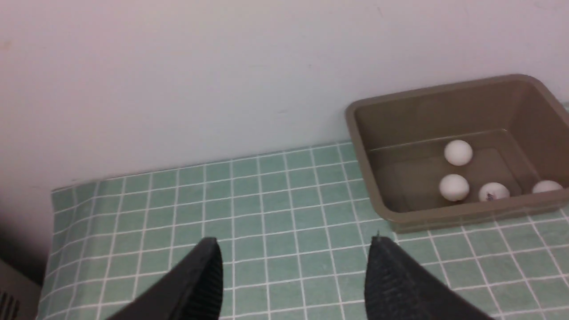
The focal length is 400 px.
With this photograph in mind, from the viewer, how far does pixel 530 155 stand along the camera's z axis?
63.3 cm

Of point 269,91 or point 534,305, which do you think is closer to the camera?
point 534,305

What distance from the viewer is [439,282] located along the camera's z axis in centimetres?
9.0

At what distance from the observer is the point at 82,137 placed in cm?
64.4

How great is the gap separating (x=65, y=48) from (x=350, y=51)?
0.383m

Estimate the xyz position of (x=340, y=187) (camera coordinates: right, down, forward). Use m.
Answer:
(0.087, 0.036, 0.640)

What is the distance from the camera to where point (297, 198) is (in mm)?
637

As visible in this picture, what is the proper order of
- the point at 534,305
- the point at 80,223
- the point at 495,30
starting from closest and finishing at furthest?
1. the point at 534,305
2. the point at 495,30
3. the point at 80,223

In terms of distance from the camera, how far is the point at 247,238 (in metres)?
0.603

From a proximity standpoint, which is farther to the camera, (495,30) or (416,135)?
(416,135)

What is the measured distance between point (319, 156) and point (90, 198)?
0.399m

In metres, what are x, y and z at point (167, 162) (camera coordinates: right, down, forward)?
(-0.209, -0.005, 0.707)

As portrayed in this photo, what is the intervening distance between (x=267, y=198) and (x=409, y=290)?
1.844ft

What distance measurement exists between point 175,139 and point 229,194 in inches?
5.01

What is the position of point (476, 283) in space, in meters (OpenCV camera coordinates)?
(0.245, 0.153, 0.520)

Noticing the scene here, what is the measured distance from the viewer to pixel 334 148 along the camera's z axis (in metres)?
0.694

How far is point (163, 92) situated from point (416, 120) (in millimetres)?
401

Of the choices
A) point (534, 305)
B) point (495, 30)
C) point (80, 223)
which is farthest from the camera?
point (80, 223)

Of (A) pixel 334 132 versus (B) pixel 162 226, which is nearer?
(B) pixel 162 226

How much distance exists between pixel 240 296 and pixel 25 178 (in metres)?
0.454

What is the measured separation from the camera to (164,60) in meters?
0.549

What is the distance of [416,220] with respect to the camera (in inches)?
19.10

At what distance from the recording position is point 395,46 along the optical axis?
581 millimetres
